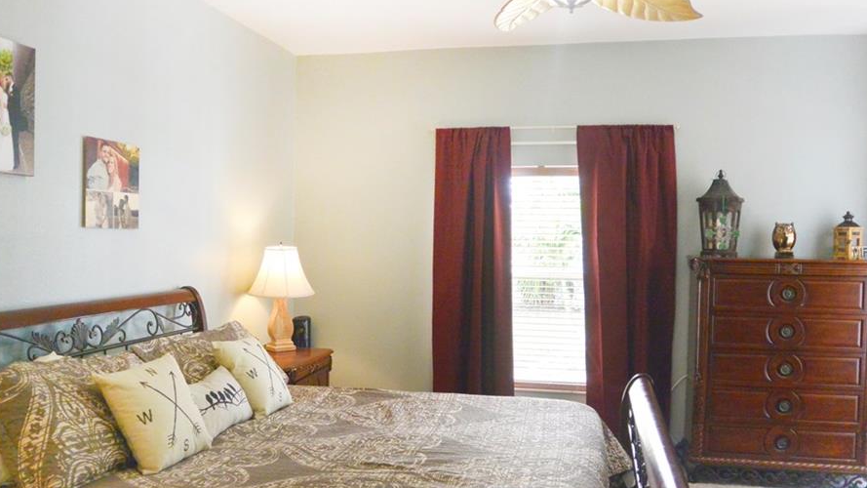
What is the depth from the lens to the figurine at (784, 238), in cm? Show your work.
Edge pixels: (784, 222), (784, 258)
Actual size parallel to the image plane ≈ 23.0 cm
Apparent size = 258 - 222 = 36 px
Focal length ≈ 750 px
Distance from the camera = focal length * actual size / apparent size = 750 * 23.0 / 36 = 479.2 cm
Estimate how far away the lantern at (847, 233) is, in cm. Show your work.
Edge pixels: (847, 211), (847, 260)
Actual size parallel to the image plane ≈ 30.4 cm
Apparent size = 260 - 211 = 49 px
Distance from the camera = focal length * actual size / apparent size = 750 * 30.4 / 49 = 465.3 cm
